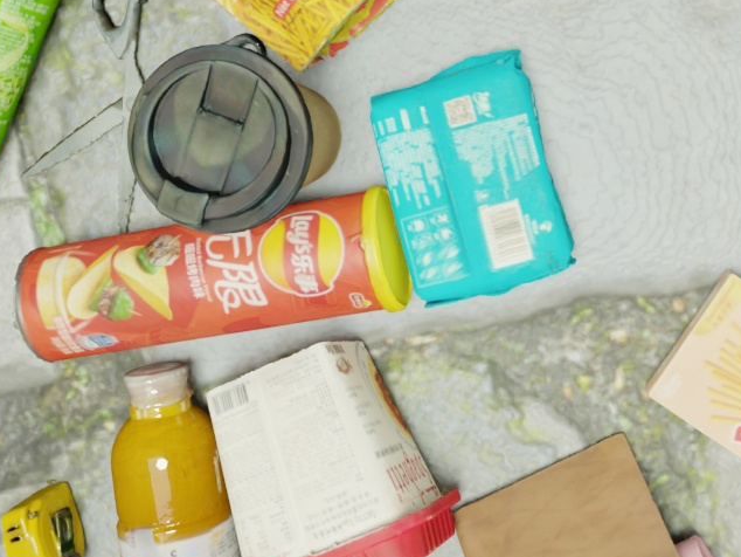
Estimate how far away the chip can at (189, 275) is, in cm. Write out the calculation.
Opposite edges: (16, 315), (400, 245)
Actual size across the view ≈ 22.4 cm
Size in pixels = sqrt((400 - 16)^2 + (315 - 245)^2) = 390 px
Focal length ≈ 1070 px
Depth = focal length * actual size / size in pixels = 1070 * 22.4 / 390 = 61.5 cm
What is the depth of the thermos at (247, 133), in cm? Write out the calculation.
Opposite edges: (289, 75), (157, 209)
Actual size across the view ≈ 10.0 cm
Size in pixels = sqrt((289 - 157)^2 + (209 - 75)^2) = 188 px
Depth = focal length * actual size / size in pixels = 1070 * 10.0 / 188 = 56.9 cm
